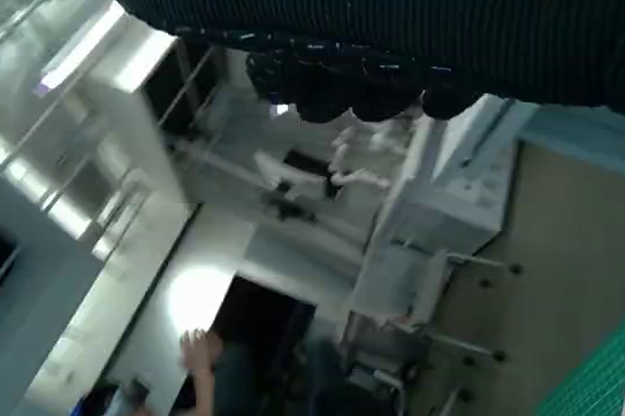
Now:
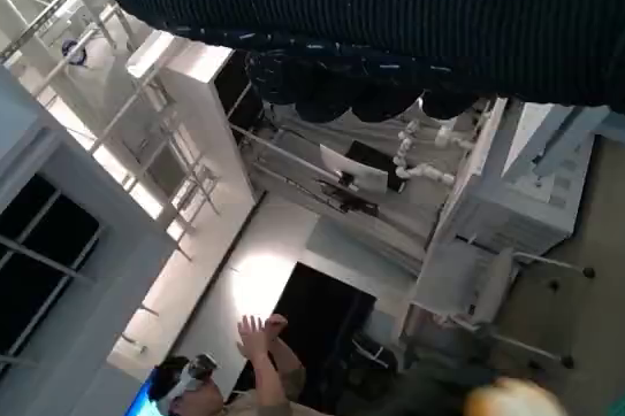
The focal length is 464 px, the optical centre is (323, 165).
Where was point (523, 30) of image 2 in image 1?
on the gripper
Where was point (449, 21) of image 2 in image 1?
on the gripper
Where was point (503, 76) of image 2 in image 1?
on the gripper
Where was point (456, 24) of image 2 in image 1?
on the gripper
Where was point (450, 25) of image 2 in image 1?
on the gripper
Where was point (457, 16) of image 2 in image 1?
on the gripper
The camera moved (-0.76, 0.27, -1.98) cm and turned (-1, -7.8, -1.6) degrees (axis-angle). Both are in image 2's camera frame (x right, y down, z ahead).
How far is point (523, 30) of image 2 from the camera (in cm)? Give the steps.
Match in image 1: it moves with the camera, so can't triangulate
Depth ≈ 6.3 cm
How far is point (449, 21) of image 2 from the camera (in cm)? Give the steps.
Match in image 1: it moves with the camera, so can't triangulate
Depth ≈ 6.6 cm
